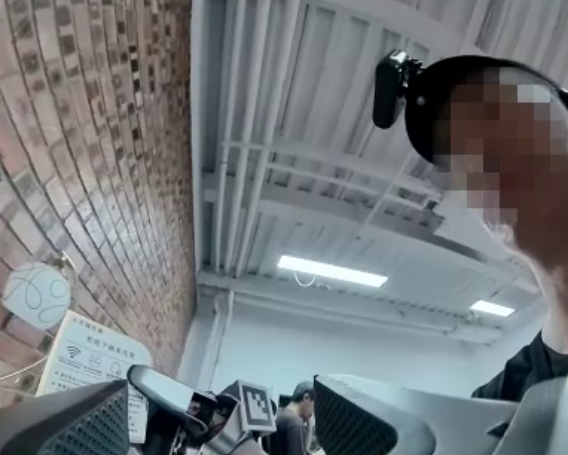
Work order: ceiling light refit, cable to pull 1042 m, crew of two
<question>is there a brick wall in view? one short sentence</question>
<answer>Yes, there's a brick wall on the left.</answer>
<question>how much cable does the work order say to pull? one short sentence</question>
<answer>The work order says to pull 1042 m of cable.</answer>
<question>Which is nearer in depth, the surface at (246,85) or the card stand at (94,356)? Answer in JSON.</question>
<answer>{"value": "card stand at (94,356)"}</answer>
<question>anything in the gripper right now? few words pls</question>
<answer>nothing that I can see</answer>
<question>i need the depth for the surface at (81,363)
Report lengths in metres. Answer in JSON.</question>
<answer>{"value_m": 0.14}</answer>
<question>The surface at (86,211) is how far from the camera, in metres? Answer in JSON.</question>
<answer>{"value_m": 0.50}</answer>
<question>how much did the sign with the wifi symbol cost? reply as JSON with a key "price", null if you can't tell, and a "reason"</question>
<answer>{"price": null, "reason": "can't tell the cost from a photo"}</answer>
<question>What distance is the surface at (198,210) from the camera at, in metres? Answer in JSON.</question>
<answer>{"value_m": 1.93}</answer>
